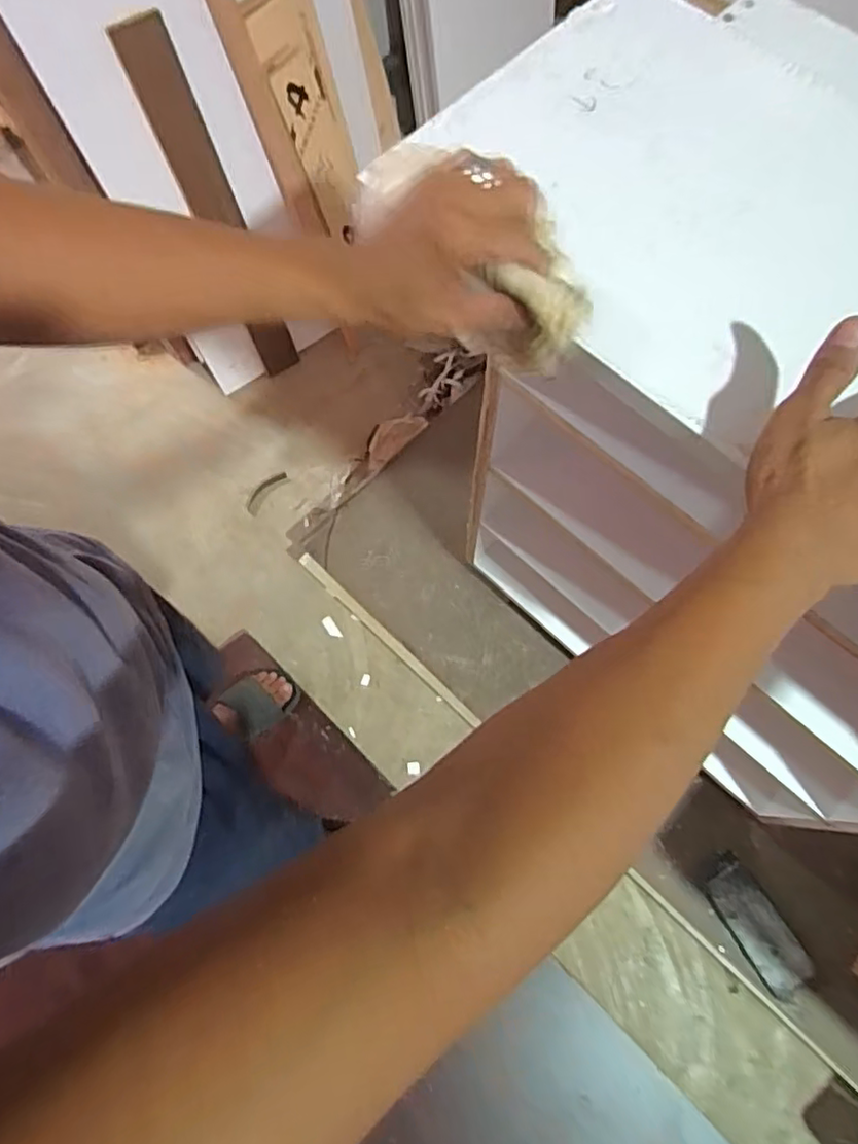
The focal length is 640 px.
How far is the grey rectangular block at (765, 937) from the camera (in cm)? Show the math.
Edge pixels: (715, 868), (800, 989)
Physical size ≈ 26.7 cm
Apparent size = √((800 − 715)² + (989 − 868)²) = 148 px
Distance from the camera = focal length × physical size ÷ apparent size = 640 × 26.7 ÷ 148 = 115.5 cm
